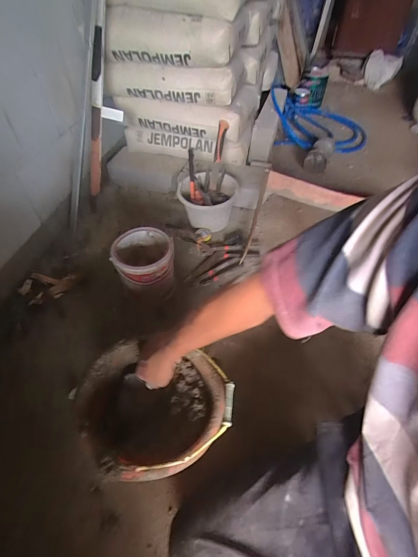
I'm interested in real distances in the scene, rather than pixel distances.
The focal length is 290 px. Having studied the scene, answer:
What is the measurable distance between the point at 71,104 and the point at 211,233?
0.66 m

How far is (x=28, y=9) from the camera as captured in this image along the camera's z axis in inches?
31.99

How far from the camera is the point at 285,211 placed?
1.21 meters

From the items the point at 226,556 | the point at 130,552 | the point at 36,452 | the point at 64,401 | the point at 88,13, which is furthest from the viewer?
the point at 88,13

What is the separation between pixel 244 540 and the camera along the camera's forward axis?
444 millimetres

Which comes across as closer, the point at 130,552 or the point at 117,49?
the point at 130,552

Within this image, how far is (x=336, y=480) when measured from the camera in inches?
15.53

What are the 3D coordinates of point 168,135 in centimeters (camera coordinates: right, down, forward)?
(-17.0, -60.0, 122.2)

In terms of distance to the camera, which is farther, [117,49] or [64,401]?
[117,49]

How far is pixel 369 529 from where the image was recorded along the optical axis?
0.35 metres

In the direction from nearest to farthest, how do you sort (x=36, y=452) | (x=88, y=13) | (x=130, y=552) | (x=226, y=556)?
(x=226, y=556), (x=130, y=552), (x=36, y=452), (x=88, y=13)

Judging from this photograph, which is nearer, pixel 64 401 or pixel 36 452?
pixel 36 452

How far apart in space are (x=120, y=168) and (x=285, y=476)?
50.02 inches

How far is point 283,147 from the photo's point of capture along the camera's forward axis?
1505 millimetres

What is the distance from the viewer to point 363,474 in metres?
0.37

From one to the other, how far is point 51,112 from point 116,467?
1118mm

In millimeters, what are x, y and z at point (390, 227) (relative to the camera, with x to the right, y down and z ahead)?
(141, -39, 225)

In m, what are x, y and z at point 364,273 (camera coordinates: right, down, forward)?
(0.137, -0.005, 0.256)

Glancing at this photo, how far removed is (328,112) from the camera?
180.1cm

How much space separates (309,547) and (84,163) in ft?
4.17

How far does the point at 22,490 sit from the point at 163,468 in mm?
362

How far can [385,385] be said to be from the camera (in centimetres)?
29.5

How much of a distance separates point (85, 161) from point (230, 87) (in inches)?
23.97
